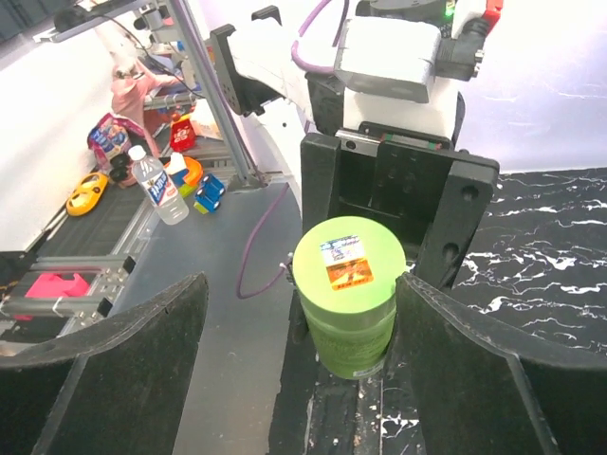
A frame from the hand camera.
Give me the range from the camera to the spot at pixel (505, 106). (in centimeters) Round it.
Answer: Estimated at 73 cm.
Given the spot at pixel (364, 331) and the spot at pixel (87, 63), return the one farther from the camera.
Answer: Farther: the spot at pixel (87, 63)
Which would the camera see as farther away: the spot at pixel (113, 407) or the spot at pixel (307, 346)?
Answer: the spot at pixel (307, 346)
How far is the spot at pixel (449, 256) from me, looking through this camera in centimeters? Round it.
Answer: Maybe 19 cm.
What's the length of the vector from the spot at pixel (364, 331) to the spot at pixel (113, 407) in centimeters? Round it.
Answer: I get 11 cm.
